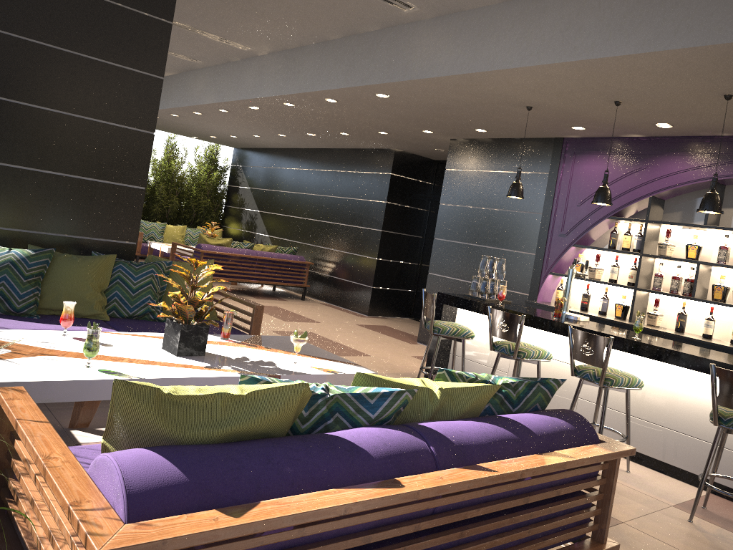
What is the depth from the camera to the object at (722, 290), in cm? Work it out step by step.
Edge pixels: (722, 275), (722, 302)
Real size across the view ≈ 25.0 cm
Size in pixels = 302 - 275 = 27 px
Focal length ≈ 630 px
Depth = focal length · real size / size in pixels = 630 · 25.0 / 27 = 583.3 cm
